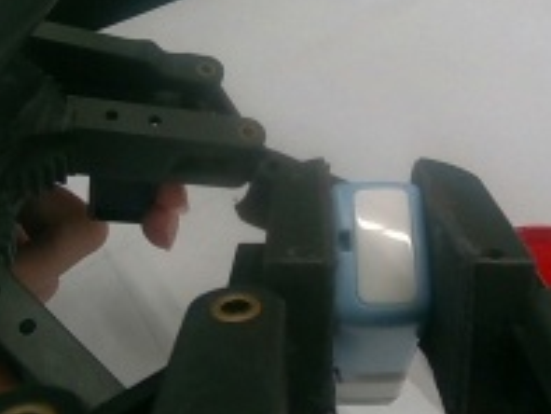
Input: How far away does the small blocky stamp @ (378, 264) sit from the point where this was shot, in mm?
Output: approximately 87 millimeters
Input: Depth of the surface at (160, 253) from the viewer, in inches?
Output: approximately 11.1 inches
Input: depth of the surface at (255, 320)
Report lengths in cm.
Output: approximately 6.8 centimeters
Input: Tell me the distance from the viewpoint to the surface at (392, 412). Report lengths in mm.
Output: approximately 202 millimeters
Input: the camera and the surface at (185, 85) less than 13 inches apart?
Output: yes
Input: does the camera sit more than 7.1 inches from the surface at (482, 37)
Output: yes
